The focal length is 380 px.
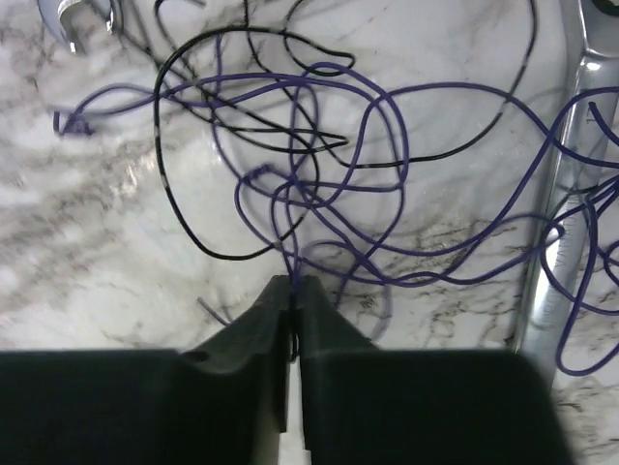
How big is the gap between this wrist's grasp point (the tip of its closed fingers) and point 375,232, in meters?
0.039

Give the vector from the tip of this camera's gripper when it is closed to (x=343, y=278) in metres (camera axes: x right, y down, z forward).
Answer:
(0.019, -0.001, 0.012)

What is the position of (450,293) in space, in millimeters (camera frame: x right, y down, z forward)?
(58, 24, 159)

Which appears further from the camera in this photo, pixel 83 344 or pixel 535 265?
pixel 83 344

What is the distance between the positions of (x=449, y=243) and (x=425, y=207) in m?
0.018

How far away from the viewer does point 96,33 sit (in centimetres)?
14.4

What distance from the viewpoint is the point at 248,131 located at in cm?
14.9

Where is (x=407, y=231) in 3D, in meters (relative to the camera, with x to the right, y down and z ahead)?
(0.039, -0.001, 0.154)

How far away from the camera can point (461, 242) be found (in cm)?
15.4

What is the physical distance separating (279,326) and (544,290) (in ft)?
0.386

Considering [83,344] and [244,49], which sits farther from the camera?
[83,344]

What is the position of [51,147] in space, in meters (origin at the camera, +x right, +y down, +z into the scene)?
(-0.108, -0.036, 0.156)

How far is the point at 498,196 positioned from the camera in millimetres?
149

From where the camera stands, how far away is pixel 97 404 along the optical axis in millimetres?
31

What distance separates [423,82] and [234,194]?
0.085 m

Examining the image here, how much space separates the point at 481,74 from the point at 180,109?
115 millimetres

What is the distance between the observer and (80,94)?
150 millimetres

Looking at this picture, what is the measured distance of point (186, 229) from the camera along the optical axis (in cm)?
16.0

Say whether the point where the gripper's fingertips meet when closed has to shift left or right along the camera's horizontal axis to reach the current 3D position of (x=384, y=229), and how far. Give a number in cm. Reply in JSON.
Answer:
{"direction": "right", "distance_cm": 3.5}

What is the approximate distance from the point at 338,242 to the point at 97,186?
4.08 inches

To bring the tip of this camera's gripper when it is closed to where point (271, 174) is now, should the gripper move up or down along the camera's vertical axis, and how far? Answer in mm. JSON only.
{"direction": "up", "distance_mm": 44}

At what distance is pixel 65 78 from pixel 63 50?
10 millimetres

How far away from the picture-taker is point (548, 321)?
0.502 ft

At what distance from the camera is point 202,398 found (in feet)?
0.128
